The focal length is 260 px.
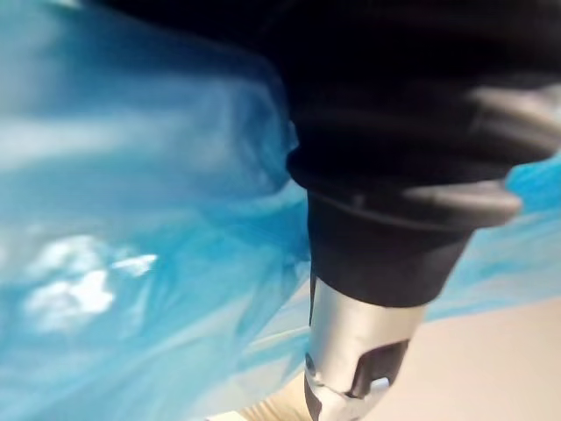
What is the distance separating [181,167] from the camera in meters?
0.109

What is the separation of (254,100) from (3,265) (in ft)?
0.381

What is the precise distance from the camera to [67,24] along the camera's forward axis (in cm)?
7.9

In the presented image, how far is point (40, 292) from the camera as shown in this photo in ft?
0.366

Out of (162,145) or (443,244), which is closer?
(443,244)

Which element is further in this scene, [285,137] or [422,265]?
[285,137]

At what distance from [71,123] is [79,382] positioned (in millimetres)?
115

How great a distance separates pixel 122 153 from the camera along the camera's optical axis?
0.104 metres

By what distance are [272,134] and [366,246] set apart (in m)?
0.057

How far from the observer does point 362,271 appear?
8.3cm

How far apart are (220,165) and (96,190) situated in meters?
0.050

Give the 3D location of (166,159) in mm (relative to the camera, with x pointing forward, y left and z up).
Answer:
(107, 48, 25)

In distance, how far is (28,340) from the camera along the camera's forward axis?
0.110 m

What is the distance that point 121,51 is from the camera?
8.4 centimetres

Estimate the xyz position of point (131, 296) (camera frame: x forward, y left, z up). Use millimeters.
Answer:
(127, 74, -36)

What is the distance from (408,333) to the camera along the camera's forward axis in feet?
0.302

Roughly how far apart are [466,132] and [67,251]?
144mm

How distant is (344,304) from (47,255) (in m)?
0.121

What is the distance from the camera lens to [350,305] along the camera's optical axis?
9.1 cm

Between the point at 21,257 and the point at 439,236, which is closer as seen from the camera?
the point at 439,236

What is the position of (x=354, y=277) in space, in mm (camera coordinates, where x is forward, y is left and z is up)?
(86, -22, -19)
